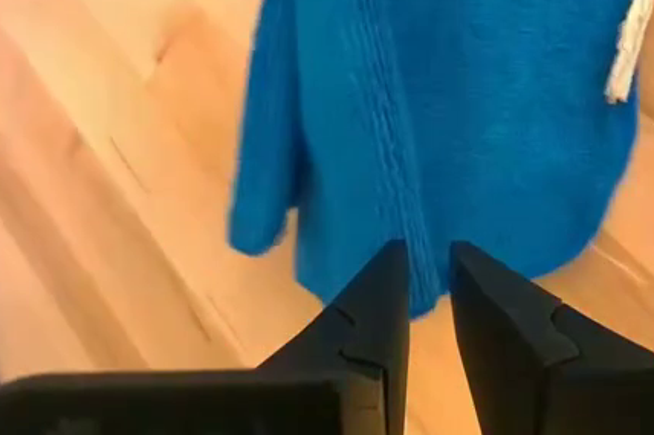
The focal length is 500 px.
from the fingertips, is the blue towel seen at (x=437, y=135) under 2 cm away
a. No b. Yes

a

